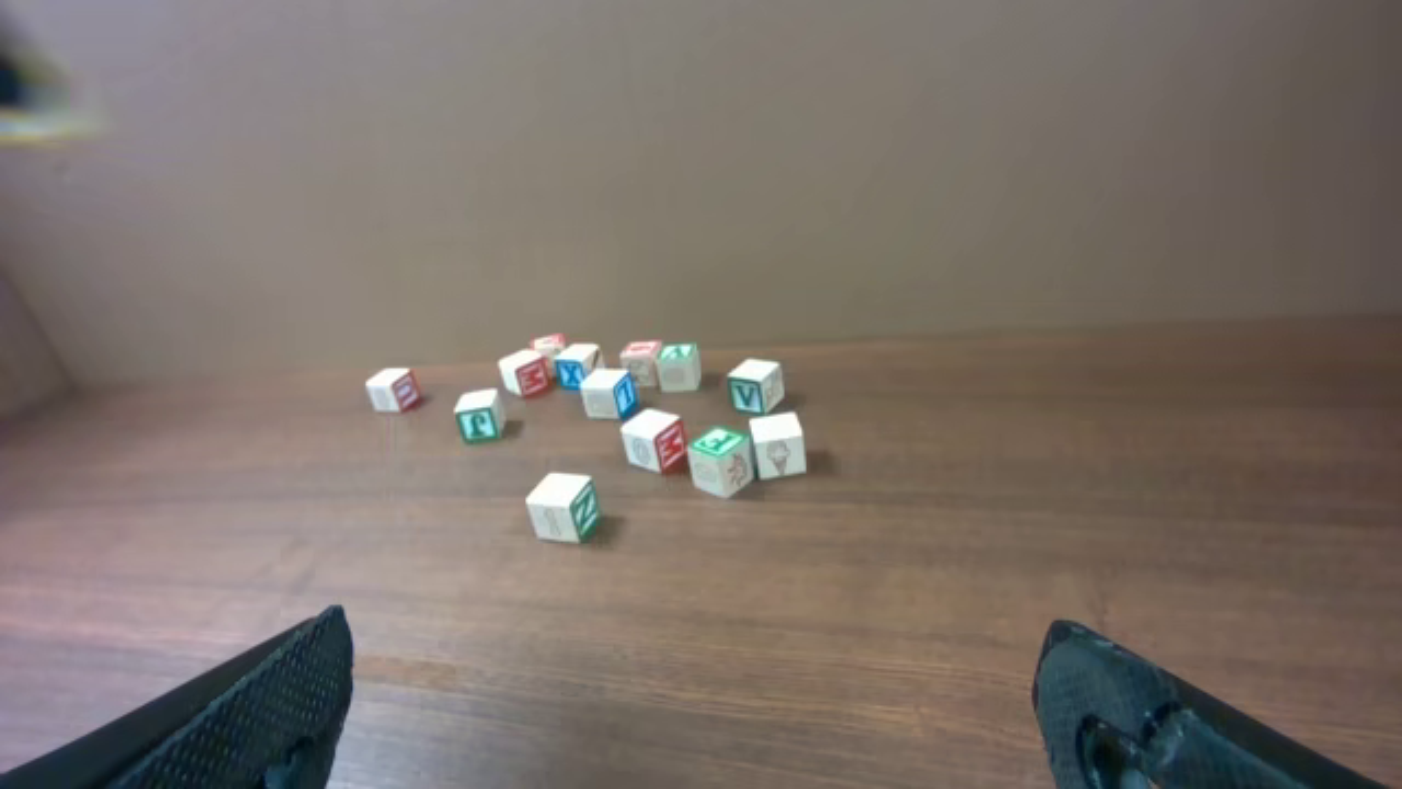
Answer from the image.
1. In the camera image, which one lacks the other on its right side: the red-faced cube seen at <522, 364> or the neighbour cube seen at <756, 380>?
the neighbour cube
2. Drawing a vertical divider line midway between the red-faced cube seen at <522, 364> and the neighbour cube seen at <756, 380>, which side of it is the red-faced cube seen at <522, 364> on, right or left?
left
